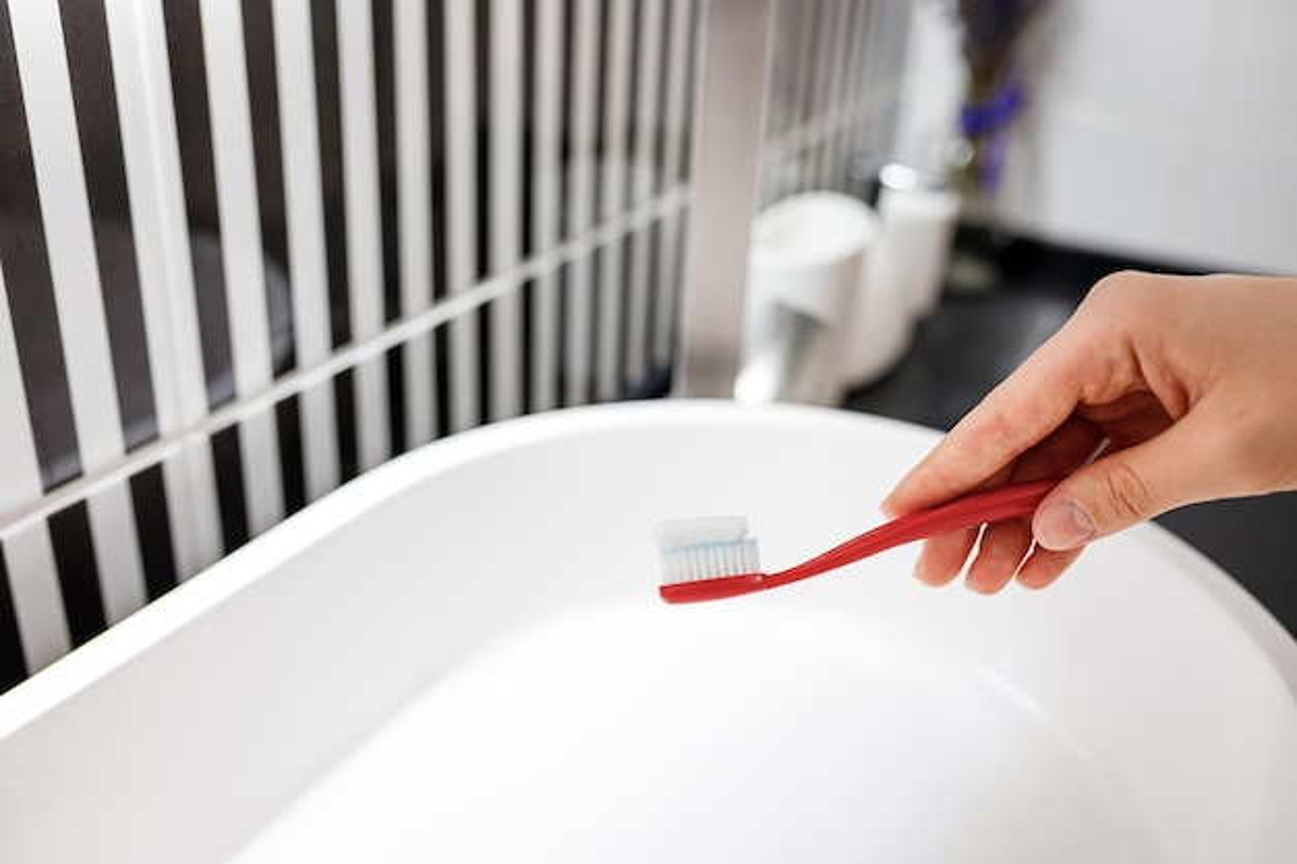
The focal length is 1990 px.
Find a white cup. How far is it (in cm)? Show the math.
Pixel: (802, 297)
Edge pixels: (780, 400), (825, 193)
Size in the image = sqrt((825 - 780)^2 + (400 - 193)^2) = 212 px
Physical size: about 10.1 cm
Depth = focal length * physical size / size in the image = 1990 * 10.1 / 212 = 94.8 cm
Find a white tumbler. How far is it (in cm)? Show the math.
Pixel: (900, 274)
Edge pixels: (865, 384), (927, 187)
Size in the image = sqrt((927 - 865)^2 + (384 - 187)^2) = 207 px
Physical size: about 11.2 cm
Depth = focal length * physical size / size in the image = 1990 * 11.2 / 207 = 107.7 cm
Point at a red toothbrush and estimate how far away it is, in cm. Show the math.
Pixel: (740, 568)
Edge pixels: (666, 572), (1055, 481)
Size in the image = sqrt((1055 - 666)^2 + (572 - 481)^2) = 400 px
Physical size: about 12.0 cm
Depth = focal length * physical size / size in the image = 1990 * 12.0 / 400 = 59.7 cm
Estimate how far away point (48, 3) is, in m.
0.556
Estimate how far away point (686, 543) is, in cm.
59.7
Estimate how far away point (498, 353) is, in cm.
77.5
